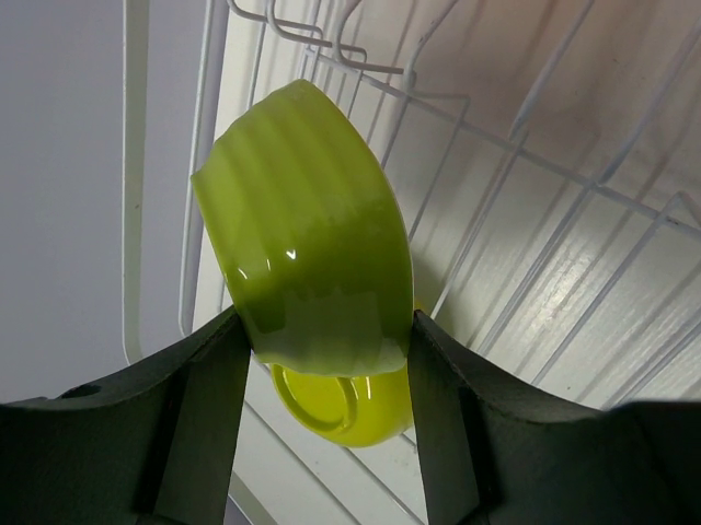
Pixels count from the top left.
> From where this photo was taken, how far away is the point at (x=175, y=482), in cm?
I'd say 8 cm.
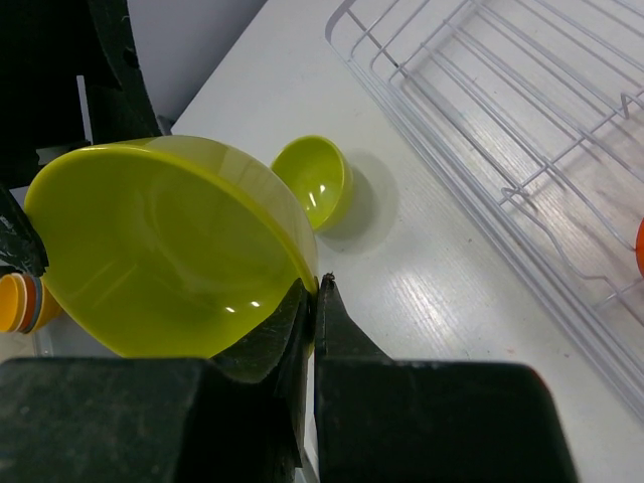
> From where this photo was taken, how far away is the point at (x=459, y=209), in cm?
I'd say 39 cm.
